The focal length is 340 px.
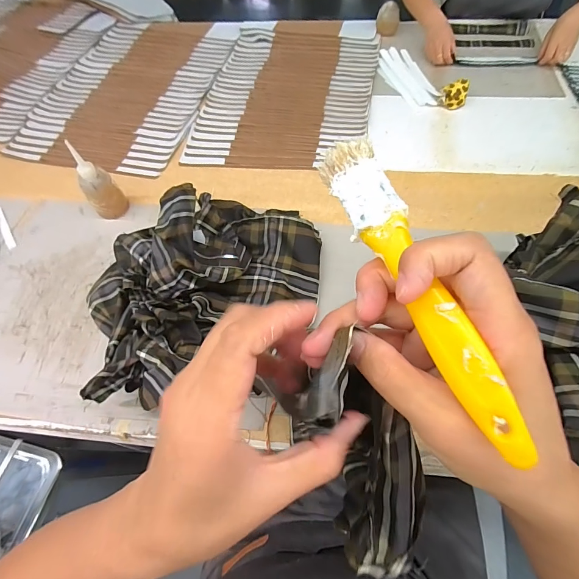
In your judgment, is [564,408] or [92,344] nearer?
[564,408]

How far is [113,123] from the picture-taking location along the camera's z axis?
2.846 ft

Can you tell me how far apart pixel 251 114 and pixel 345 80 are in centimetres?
27.4

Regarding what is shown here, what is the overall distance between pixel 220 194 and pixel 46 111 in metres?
0.572

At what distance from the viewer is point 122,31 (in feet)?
3.514

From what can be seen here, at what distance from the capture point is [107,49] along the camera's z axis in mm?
1026

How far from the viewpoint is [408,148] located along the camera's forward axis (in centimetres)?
77.1

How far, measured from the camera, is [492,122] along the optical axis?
0.793 m

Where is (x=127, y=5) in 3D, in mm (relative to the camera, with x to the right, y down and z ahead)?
(-555, -979, 1172)

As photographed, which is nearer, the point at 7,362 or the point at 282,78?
the point at 7,362

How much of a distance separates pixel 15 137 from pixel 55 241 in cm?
38.3

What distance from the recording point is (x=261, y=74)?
0.933m

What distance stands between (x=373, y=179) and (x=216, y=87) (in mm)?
925

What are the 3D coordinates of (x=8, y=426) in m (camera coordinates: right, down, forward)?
(-0.424, 0.207, 0.524)

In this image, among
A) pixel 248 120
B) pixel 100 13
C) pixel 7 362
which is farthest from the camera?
pixel 100 13

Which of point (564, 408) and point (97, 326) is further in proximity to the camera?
point (97, 326)

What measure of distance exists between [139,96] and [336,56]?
0.555 m

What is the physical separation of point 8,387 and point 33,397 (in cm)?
4.9

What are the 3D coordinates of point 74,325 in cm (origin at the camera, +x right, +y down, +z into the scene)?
(-37.0, 6.1, 59.5)

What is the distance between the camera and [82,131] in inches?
33.56

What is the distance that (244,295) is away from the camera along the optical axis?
577mm

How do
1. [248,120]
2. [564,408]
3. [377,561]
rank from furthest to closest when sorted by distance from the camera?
[248,120]
[564,408]
[377,561]

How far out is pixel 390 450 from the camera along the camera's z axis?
0.196 m
